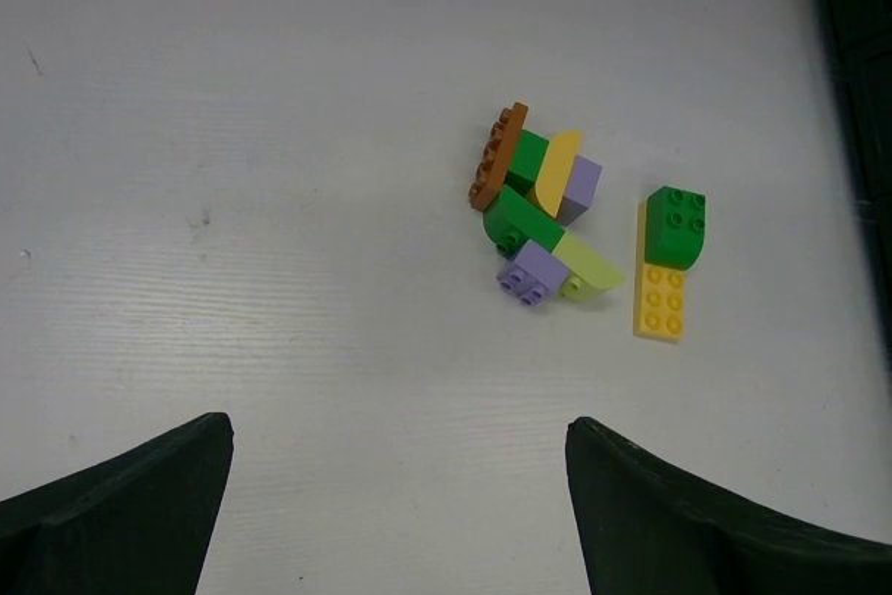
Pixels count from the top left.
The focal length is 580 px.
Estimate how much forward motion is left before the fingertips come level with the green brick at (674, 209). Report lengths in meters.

0.230 m

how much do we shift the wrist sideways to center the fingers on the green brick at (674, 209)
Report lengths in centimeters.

Right by 17.2 cm

